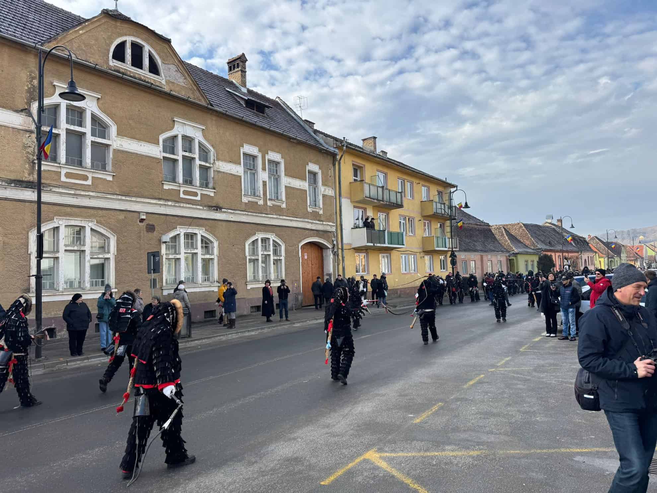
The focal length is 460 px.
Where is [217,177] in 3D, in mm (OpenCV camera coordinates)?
(-4742, -2934, 19766)

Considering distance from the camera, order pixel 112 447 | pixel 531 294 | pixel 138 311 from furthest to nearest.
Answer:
pixel 531 294 > pixel 138 311 > pixel 112 447

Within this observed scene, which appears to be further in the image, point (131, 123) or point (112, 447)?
point (131, 123)

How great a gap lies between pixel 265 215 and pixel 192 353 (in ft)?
35.5

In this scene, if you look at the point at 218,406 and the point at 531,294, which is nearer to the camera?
the point at 218,406

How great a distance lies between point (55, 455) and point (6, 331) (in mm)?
3049

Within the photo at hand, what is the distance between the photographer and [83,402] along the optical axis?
730 centimetres

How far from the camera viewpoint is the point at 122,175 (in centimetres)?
1614

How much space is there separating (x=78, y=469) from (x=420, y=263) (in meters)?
34.1

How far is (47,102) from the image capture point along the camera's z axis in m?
14.3

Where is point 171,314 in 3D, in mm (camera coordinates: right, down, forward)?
(-1589, 688, 4680)

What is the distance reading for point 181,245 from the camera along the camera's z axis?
18.0 metres

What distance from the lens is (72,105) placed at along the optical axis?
1502 cm

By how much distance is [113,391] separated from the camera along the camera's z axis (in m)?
7.98

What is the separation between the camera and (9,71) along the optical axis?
13586 mm

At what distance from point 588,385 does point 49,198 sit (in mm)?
15148

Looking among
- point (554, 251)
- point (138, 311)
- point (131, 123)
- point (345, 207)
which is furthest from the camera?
point (554, 251)

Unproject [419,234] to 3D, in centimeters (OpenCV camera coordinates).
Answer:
(734, -97, 3744)

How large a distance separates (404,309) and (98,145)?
51.8 ft

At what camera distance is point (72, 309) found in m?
11.4

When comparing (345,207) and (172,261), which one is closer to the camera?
(172,261)

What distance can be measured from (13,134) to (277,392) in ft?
38.9

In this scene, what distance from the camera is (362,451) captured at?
15.4 feet
